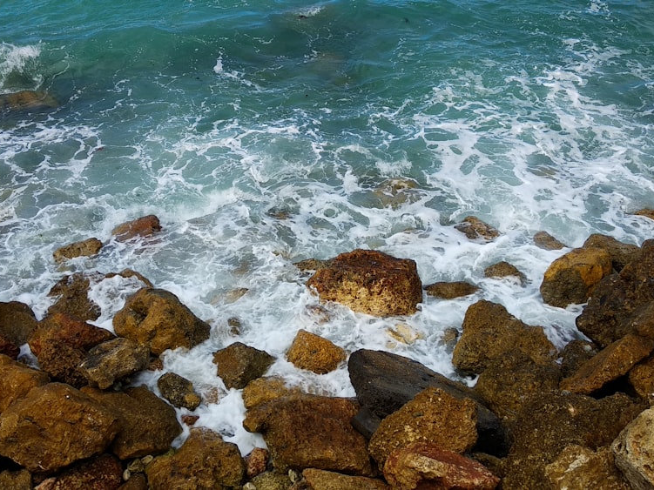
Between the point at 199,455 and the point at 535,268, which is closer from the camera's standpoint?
the point at 199,455

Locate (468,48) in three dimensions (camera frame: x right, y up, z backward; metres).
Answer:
(5.46, 7.64, -22.71)

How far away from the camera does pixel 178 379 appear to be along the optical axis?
29.1 feet

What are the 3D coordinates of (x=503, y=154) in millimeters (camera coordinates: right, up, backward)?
(5035, 2587, -16757)

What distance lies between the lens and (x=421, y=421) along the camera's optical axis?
6.77 meters

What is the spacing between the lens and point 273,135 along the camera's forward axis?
17.5m

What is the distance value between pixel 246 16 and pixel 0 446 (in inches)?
857

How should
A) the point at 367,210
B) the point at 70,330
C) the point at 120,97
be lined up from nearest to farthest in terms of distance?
the point at 70,330 → the point at 367,210 → the point at 120,97

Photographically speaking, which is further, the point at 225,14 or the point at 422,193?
the point at 225,14

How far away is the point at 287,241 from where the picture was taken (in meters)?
13.2

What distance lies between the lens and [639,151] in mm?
16672

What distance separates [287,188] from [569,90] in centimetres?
1114

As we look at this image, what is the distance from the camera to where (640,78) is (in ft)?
68.1

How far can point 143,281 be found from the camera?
1148 cm

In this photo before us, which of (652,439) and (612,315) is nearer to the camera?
(652,439)

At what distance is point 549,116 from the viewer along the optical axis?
60.9 feet

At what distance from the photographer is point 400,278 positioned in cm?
1075

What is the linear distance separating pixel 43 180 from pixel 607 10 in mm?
24268

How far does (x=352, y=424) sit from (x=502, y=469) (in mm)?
2033

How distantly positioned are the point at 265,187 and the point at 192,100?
20.3ft

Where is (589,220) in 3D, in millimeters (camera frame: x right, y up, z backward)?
(6190, 575, -13947)

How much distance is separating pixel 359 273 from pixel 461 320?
2027mm

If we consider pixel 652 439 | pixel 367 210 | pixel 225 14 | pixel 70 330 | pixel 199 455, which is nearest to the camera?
pixel 652 439
